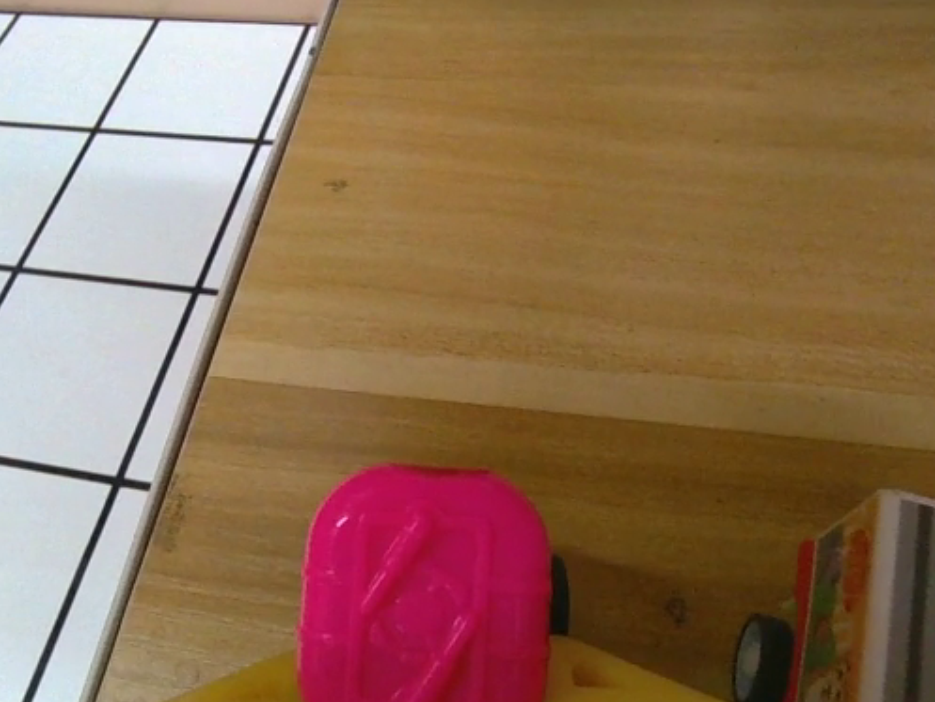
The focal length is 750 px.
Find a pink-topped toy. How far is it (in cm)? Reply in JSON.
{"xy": [416, 637], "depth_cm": 6.8}
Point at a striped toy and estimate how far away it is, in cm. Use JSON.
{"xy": [905, 633], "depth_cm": 7.1}
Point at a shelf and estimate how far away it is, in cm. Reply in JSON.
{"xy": [651, 238], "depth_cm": 14.2}
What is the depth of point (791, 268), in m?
0.14
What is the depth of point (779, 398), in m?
0.12
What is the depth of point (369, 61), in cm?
17.5
